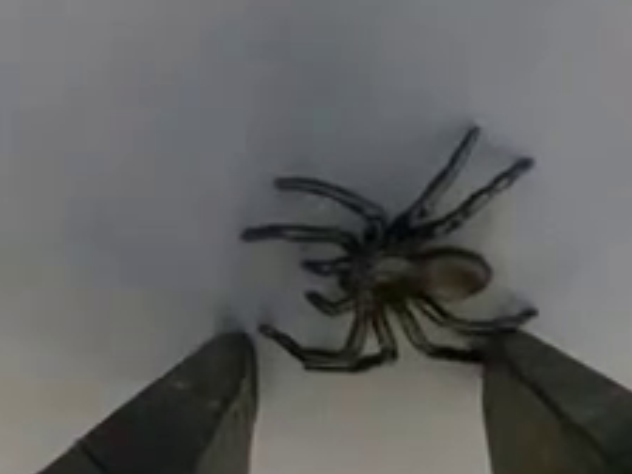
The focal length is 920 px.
Estimate the camera's range to the point at (506, 91). approx. 9.6 centimetres
Could you work out the distance between the black spider trinket at pixel (393, 266) and the point at (529, 433)? approx. 2.4 centimetres
what depth is the black spider trinket at pixel (393, 266) at approx. 10.3 centimetres
The point at (275, 387) is how far from the camera? approx. 10.9 centimetres
How far away does the point at (12, 300) sit from the point where this was shot? approx. 10.1 centimetres
From the camera, how far is the point at (100, 111)? approx. 9.2 centimetres
Find the distance between the point at (529, 433) and the camera. approx. 8.8 centimetres
Say the depth of the point at (162, 235). approx. 9.9 centimetres
